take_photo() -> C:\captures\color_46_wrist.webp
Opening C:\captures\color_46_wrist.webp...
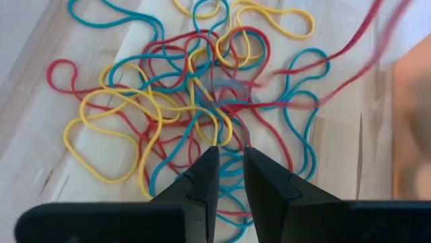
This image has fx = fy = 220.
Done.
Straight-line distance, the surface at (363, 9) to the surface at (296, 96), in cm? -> Around 13.2 cm.
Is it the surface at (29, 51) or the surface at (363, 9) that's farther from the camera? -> The surface at (363, 9), it's more distant.
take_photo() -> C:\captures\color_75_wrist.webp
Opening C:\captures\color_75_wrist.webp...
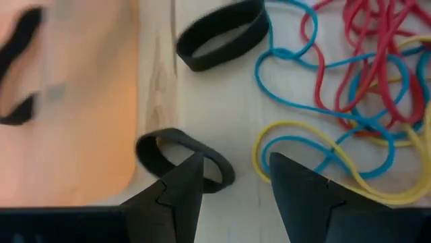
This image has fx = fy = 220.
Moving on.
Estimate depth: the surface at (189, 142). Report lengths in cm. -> It's 12.2 cm away.
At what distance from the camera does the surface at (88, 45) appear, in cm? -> Roughly 16.6 cm.
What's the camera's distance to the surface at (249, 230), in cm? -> About 11.5 cm.
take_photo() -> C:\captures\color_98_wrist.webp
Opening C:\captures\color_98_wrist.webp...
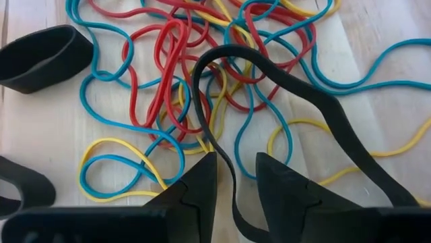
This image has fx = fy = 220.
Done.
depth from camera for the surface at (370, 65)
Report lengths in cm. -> I'd say 13.2 cm.
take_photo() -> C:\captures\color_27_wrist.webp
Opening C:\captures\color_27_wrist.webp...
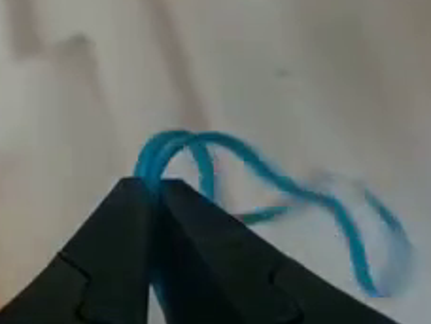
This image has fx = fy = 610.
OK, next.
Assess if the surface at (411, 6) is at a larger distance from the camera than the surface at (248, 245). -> Yes.
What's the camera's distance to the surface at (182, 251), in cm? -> It's about 8.5 cm away.
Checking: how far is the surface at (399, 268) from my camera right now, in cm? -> It's 23.6 cm away.
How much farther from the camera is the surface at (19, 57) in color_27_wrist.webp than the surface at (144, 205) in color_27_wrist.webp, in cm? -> By about 20.9 cm.
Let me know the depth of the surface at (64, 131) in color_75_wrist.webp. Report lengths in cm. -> About 15.8 cm from the camera.
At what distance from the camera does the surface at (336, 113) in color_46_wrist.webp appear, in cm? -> Around 19.1 cm.
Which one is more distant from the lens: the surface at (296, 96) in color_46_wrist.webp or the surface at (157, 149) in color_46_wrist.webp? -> The surface at (296, 96) in color_46_wrist.webp.
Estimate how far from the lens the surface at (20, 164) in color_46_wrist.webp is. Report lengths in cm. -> Estimated at 15.6 cm.
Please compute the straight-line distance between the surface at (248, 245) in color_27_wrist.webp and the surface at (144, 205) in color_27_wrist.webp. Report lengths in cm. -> My estimate is 1.9 cm.
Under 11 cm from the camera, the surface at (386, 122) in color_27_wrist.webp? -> No.
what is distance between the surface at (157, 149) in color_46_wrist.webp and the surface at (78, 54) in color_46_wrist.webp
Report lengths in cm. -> 10.6 cm
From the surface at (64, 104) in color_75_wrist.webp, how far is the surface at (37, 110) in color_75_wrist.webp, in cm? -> 2.6 cm
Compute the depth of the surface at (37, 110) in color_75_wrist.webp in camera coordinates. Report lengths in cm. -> It's about 16.7 cm away.
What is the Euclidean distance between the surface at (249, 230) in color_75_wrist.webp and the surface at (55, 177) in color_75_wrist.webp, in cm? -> I'd say 13.9 cm.
